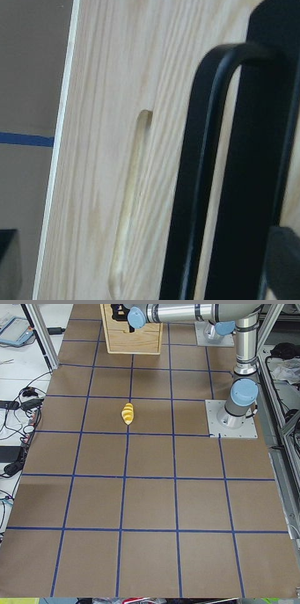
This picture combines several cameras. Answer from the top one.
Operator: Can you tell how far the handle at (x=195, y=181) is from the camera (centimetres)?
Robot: 14 cm
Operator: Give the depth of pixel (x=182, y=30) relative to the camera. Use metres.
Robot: 0.21 m
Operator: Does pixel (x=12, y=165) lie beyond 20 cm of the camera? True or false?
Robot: true
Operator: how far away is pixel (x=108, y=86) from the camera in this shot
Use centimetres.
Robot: 29 cm
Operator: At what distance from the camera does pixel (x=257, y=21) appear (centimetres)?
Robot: 17 cm
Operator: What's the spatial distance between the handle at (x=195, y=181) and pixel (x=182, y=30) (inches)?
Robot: 4 in
